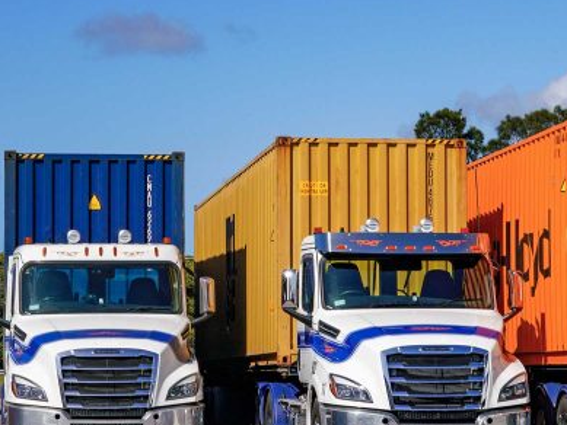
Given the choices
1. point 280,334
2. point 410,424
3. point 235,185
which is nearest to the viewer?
point 410,424

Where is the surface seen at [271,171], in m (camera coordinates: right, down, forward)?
(-0.15, -0.53, 22.27)

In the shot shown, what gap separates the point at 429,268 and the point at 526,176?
302cm

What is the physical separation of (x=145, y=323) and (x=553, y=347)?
16.6 feet

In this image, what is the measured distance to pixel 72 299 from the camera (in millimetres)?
21622

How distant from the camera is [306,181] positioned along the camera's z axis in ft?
72.4

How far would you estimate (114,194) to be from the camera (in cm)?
2530

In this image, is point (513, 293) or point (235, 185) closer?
point (513, 293)

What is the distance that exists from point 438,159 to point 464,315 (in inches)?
125

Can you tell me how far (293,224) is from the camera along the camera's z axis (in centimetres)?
2203

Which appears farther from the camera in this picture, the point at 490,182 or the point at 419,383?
the point at 490,182

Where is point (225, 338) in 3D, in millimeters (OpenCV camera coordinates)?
(-918, 1986, 27288)

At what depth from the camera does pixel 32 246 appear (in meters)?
22.2

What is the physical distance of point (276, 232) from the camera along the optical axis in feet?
72.3

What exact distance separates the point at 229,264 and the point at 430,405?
8834 millimetres

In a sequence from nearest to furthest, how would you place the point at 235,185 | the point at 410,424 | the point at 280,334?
the point at 410,424 < the point at 280,334 < the point at 235,185

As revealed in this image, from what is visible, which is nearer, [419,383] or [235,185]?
[419,383]

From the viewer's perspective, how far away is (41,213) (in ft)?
81.9

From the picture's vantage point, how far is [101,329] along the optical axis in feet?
68.4

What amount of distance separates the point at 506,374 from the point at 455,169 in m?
3.93

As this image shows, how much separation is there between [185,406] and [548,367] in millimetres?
4744

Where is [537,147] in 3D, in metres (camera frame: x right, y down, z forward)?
(3.27, -0.84, 22.26)

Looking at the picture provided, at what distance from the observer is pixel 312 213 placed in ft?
72.4
